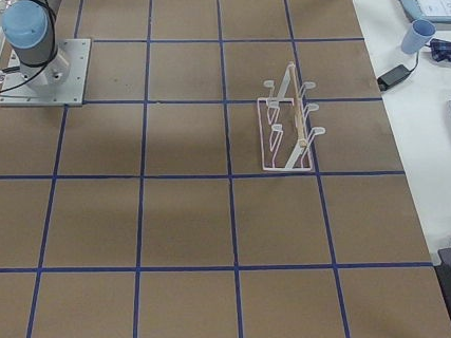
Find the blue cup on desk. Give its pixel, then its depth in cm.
(419, 31), 130.1 cm
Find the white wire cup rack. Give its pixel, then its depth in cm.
(286, 138), 111.5 cm
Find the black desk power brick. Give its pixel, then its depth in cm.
(396, 74), 129.2 cm
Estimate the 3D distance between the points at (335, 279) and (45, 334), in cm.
68.1
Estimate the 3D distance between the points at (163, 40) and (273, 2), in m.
0.423
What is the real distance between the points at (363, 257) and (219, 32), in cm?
79.6
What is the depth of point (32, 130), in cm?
113.5
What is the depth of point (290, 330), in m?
0.876
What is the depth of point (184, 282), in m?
0.929
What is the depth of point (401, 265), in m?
0.944
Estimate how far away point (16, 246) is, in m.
0.973
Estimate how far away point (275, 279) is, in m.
0.930
